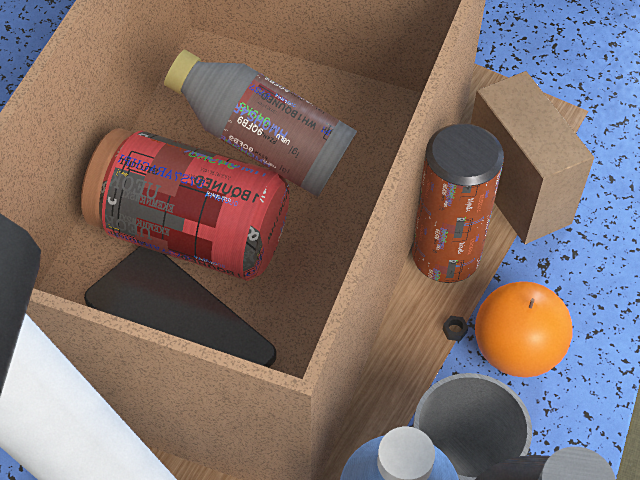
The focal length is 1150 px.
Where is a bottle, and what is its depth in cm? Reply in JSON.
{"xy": [262, 119], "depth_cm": 80.7}
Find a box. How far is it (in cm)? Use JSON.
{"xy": [533, 156], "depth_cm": 83.5}
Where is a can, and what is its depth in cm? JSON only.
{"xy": [456, 201], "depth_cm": 78.5}
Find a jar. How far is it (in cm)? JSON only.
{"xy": [185, 202], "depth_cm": 82.0}
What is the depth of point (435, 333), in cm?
85.5
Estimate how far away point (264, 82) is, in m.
0.818
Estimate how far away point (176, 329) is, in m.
0.842
